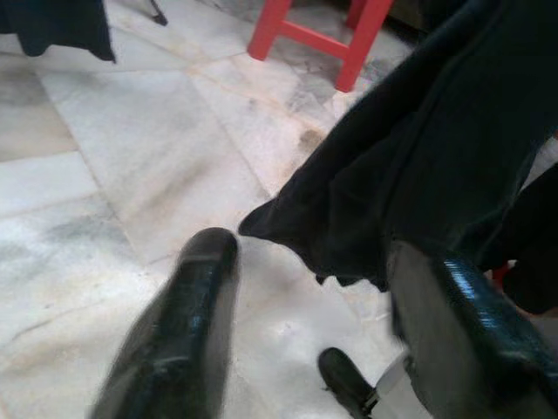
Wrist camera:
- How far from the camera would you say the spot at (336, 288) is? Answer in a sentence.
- Along the camera's viewing axis, the spot at (336, 288) is 75.8 centimetres out.
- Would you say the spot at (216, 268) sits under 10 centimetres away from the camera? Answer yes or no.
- yes
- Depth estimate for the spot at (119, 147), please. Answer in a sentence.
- The picture puts the spot at (119, 147) at a depth of 75.9 centimetres.
